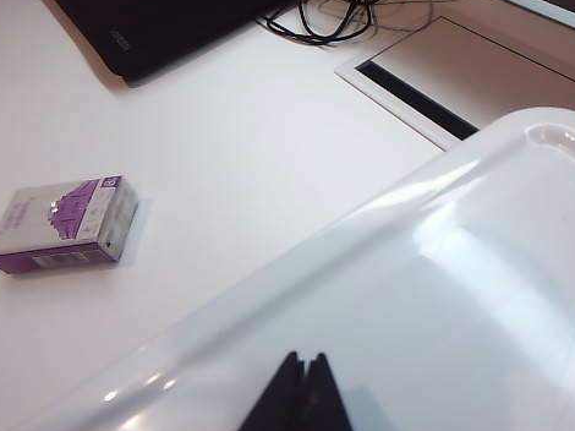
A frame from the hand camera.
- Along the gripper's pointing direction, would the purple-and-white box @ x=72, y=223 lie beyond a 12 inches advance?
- no
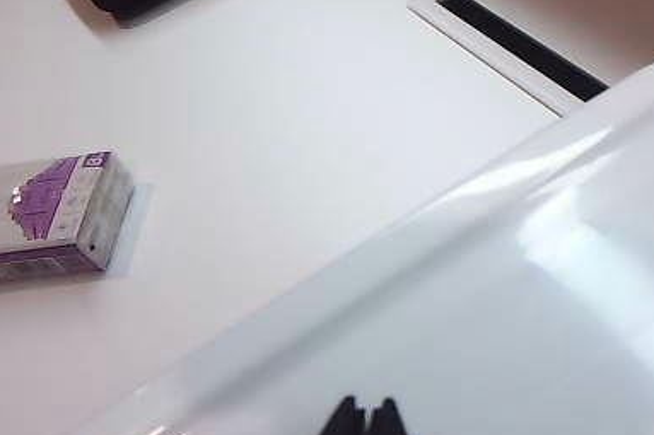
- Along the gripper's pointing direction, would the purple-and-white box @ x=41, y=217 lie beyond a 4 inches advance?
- yes
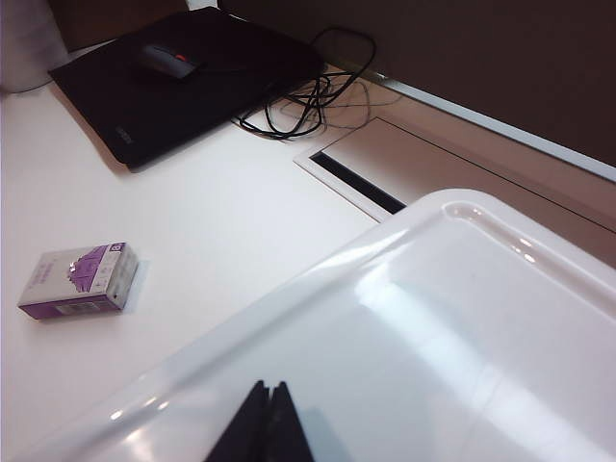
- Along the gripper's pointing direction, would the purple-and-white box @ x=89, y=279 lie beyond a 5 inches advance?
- yes
